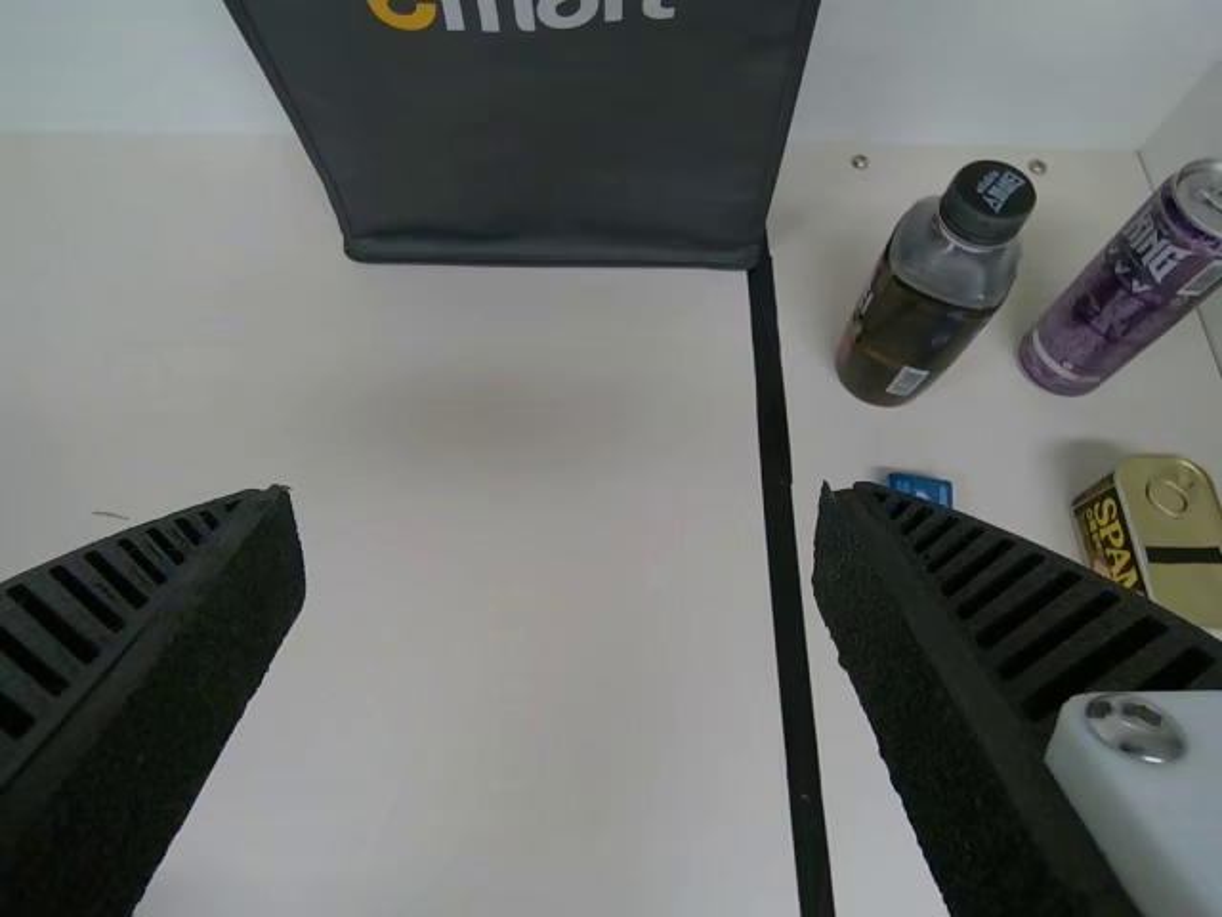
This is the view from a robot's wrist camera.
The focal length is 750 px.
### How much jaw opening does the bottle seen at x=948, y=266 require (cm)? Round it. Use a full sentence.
To grasp the bottle seen at x=948, y=266, the gripper must open about 7 cm.

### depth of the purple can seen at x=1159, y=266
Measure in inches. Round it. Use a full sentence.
Seen from the camera, the purple can seen at x=1159, y=266 lies at a depth of 15 in.

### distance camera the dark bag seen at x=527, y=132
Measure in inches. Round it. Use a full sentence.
Relative to the camera, the dark bag seen at x=527, y=132 sits at a depth of 17 in.

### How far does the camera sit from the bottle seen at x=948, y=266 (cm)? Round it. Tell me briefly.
The depth of the bottle seen at x=948, y=266 is 38 cm.

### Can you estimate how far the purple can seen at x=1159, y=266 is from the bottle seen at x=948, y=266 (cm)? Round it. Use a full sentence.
The direct distance between the bottle seen at x=948, y=266 and the purple can seen at x=1159, y=266 works out to 12 cm.

